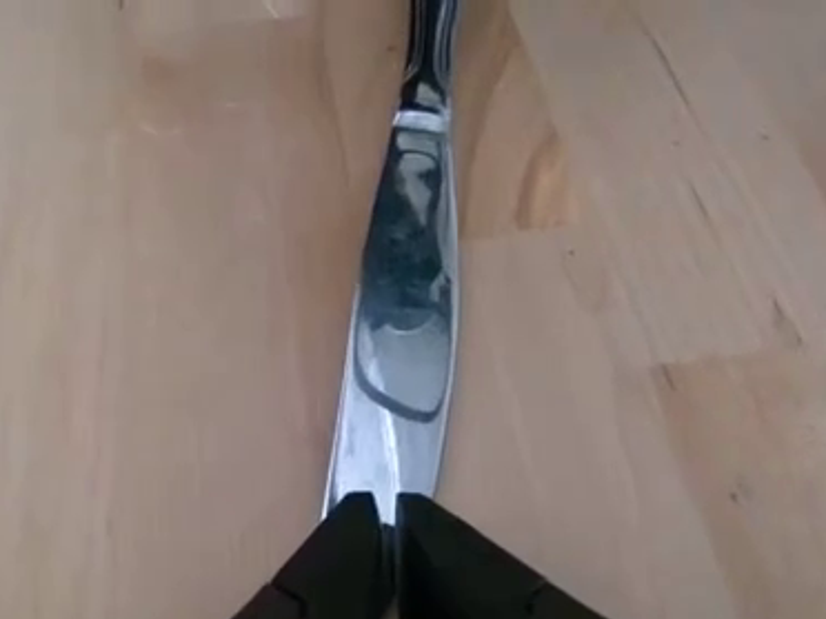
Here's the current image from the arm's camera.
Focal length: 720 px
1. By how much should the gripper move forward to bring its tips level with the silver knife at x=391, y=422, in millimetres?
12 millimetres
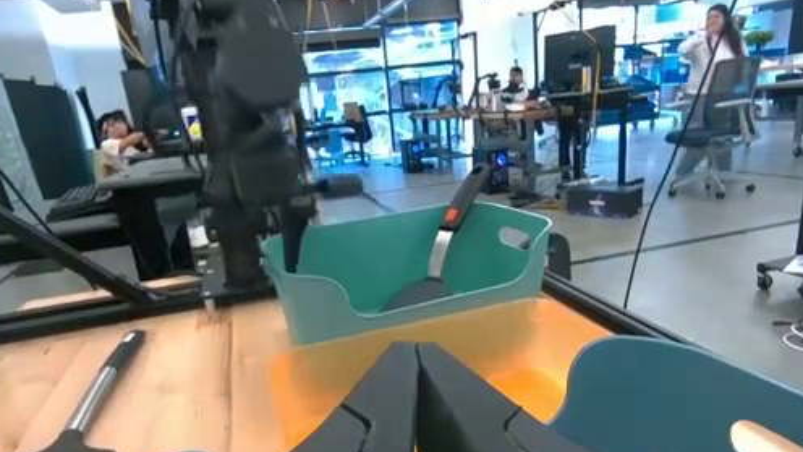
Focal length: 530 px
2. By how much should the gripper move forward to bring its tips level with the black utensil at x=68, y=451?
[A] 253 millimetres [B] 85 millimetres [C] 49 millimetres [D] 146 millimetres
A
